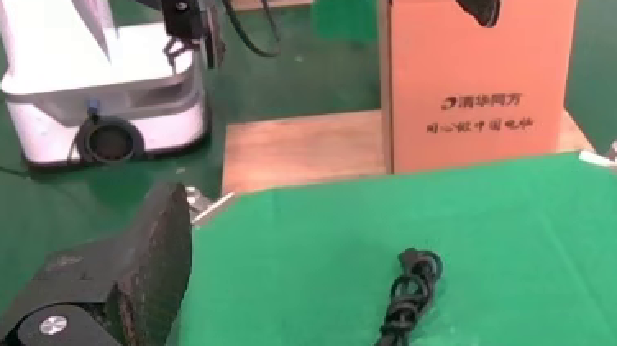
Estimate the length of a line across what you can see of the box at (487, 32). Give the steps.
Physical span ≈ 41.4 cm
Endpoints: (381, 32), (571, 32)
Apparent span = 571 - 381 = 190 px
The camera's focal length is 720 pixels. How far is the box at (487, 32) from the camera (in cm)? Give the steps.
Distance = focal length * physical span / apparent span = 720 * 41.4 / 190 = 156.9 cm
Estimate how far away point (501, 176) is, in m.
0.981
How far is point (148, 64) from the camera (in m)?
2.239
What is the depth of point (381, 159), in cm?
217.0
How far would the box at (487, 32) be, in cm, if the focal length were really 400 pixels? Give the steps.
Distance = focal length * physical span / apparent span = 400 * 41.4 / 190 = 87.2 cm
